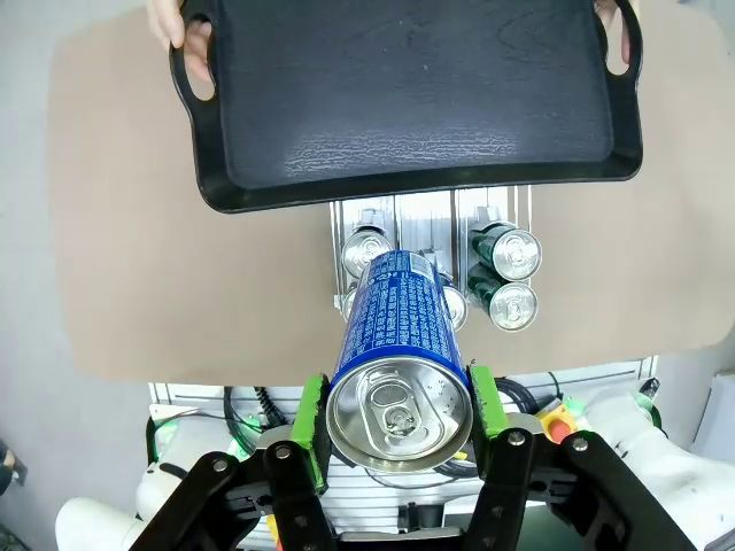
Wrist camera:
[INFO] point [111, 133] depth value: 52 centimetres
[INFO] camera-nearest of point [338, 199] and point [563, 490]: point [563, 490]
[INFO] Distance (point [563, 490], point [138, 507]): 68 centimetres
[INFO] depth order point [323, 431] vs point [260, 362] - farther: point [260, 362]
